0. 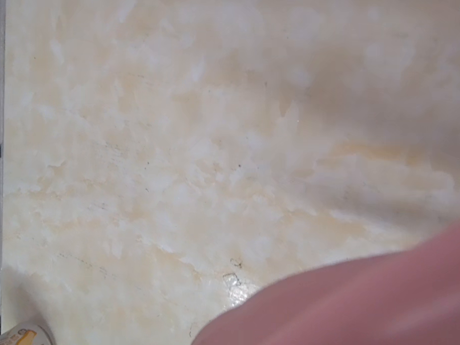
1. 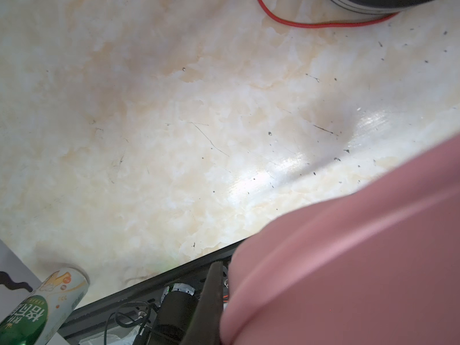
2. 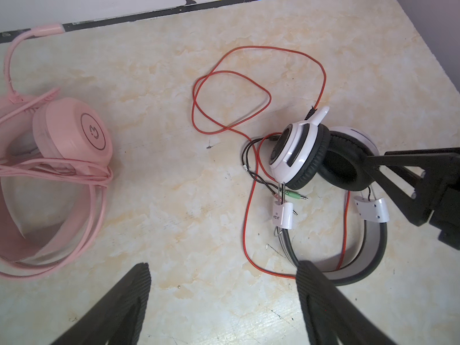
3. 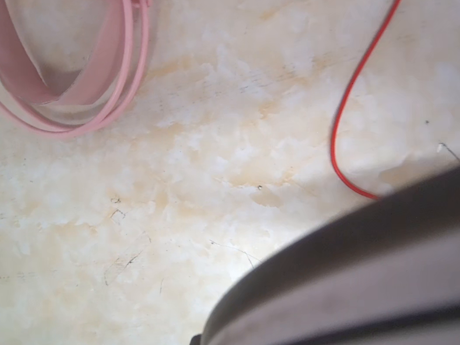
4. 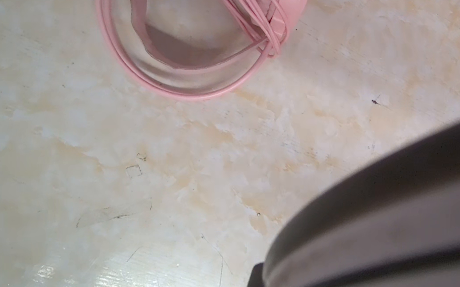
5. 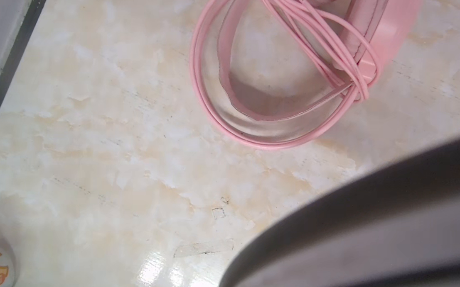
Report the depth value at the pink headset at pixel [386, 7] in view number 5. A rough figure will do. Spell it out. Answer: Two hundred twenty-five millimetres
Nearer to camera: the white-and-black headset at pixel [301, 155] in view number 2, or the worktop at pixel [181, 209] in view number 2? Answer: The white-and-black headset
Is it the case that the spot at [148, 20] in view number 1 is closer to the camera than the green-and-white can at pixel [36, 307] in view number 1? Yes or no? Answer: Yes
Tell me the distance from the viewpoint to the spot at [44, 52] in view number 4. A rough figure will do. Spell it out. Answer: Three hundred fourteen millimetres
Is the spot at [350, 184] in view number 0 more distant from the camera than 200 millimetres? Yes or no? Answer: Yes
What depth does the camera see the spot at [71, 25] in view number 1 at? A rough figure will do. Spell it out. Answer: Two hundred thirteen millimetres
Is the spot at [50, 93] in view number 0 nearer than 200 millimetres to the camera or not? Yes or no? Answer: No
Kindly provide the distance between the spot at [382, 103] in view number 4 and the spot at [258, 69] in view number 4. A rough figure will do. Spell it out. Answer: One hundred eighty-seven millimetres
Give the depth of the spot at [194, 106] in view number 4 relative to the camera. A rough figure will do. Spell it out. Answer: Three hundred thirty-nine millimetres
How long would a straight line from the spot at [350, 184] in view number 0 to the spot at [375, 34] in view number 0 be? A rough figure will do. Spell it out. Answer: Eighty-nine millimetres
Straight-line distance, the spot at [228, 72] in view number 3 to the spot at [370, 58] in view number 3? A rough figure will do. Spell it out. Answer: One hundred fifteen millimetres
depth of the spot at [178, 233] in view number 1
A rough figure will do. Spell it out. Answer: Three hundred four millimetres
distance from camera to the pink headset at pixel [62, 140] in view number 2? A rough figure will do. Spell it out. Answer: Two hundred eighteen millimetres
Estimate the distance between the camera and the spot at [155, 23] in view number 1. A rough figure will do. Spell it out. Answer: Two hundred six millimetres
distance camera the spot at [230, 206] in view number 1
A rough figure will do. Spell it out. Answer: Two hundred seventy-nine millimetres
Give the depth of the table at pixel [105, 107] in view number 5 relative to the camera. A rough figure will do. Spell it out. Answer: Three hundred twenty-eight millimetres
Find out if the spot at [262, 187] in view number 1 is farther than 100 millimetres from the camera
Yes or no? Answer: Yes
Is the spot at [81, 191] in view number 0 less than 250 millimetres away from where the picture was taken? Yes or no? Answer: No
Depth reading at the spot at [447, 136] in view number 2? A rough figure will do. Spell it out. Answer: Four hundred eleven millimetres
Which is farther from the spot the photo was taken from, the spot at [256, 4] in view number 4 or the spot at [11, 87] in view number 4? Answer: The spot at [11, 87] in view number 4
